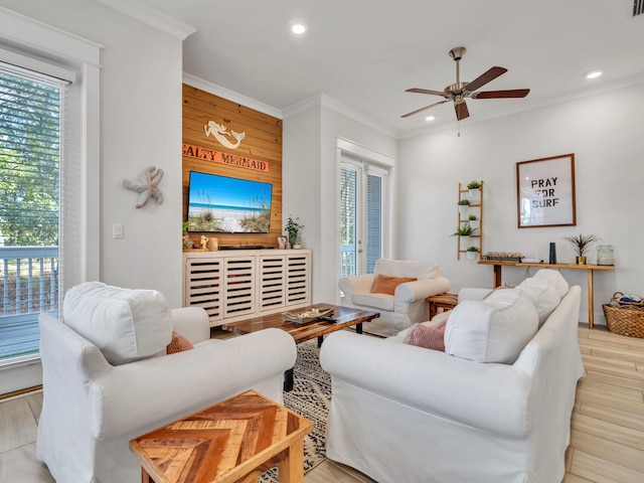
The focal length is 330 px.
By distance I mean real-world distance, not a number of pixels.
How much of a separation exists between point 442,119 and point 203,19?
148 inches

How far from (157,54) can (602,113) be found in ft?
16.8

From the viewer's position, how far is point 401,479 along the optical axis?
1326mm

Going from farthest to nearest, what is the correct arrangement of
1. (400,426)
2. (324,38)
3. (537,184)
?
(537,184) > (324,38) > (400,426)

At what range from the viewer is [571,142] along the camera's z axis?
4352 millimetres

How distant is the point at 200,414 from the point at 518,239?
4895 millimetres

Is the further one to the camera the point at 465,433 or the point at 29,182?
the point at 29,182

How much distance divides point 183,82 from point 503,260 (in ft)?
15.3

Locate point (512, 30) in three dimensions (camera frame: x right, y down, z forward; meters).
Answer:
(1.77, -1.96, 3.06)

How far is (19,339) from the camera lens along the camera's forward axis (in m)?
2.33

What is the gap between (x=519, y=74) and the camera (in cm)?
386

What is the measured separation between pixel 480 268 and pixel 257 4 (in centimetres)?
444

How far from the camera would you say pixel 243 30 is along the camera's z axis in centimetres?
307

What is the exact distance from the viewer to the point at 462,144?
5.27 m

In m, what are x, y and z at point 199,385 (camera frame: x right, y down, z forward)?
(-0.43, 0.50, 1.15)

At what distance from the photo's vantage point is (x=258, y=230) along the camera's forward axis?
4570 millimetres

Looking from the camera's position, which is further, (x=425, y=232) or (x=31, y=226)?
(x=425, y=232)

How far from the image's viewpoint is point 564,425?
157 centimetres

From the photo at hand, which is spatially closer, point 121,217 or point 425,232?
point 121,217

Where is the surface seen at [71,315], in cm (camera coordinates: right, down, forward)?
(-101, 30, 134)

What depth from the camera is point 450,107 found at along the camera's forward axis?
15.5ft

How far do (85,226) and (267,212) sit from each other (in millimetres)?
2449

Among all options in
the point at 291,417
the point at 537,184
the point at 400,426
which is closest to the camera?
the point at 291,417
